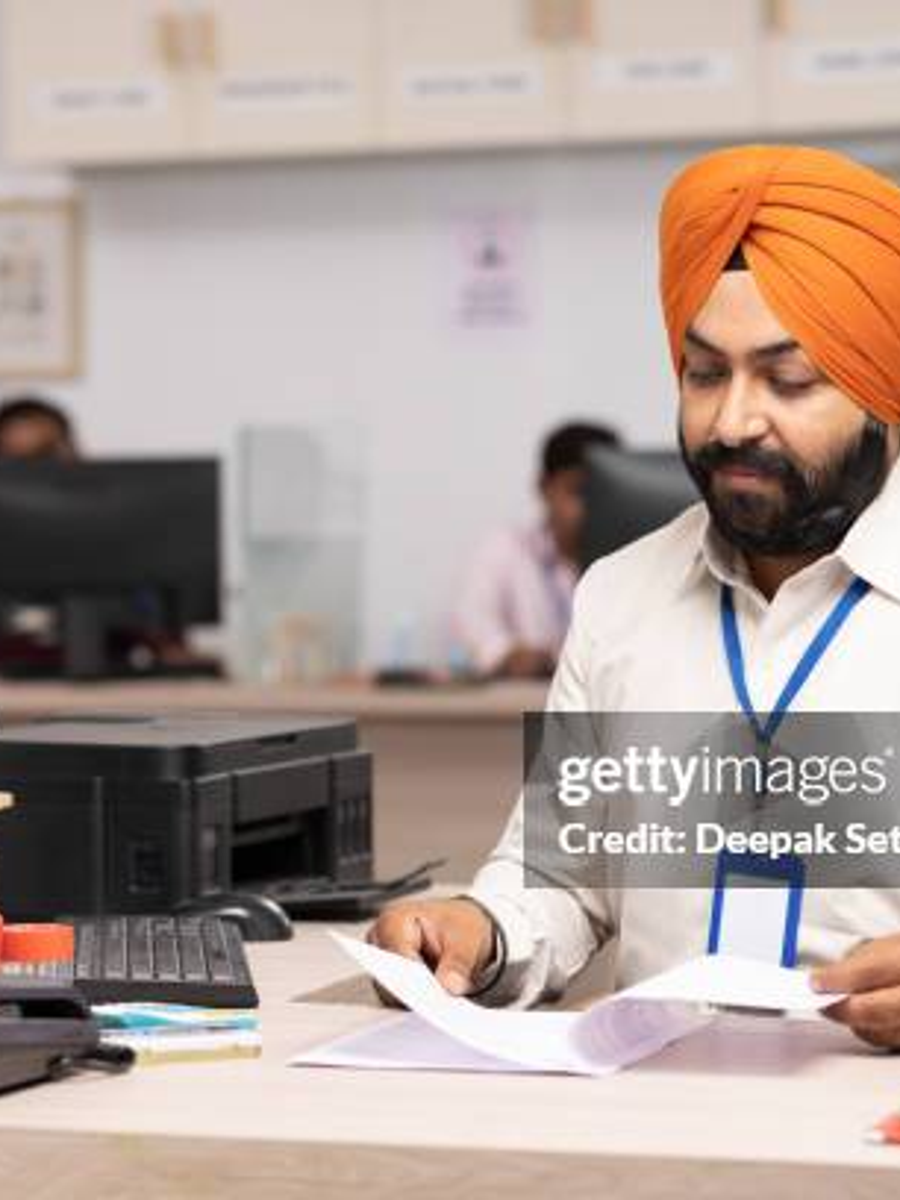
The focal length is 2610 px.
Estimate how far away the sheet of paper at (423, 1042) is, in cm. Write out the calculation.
Opposite edges: (293, 1062), (555, 1071)
Real span ≈ 16.1 cm
Apparent span = sqrt((555 - 293)^2 + (1071 - 1062)^2) = 262 px
Depth = focal length * real span / apparent span = 2610 * 16.1 / 262 = 160.4 cm
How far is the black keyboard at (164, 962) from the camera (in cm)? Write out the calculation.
Opposite edges: (71, 962), (251, 968)
Real span ≈ 13.0 cm
Apparent span = sqrt((251 - 71)^2 + (968 - 962)^2) = 180 px
Depth = focal length * real span / apparent span = 2610 * 13.0 / 180 = 188.5 cm
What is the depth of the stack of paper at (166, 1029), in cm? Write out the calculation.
Opposite edges: (101, 1032), (260, 1032)
Real span ≈ 10.0 cm
Apparent span = 260 - 101 = 159 px
Depth = focal length * real span / apparent span = 2610 * 10.0 / 159 = 164.2 cm
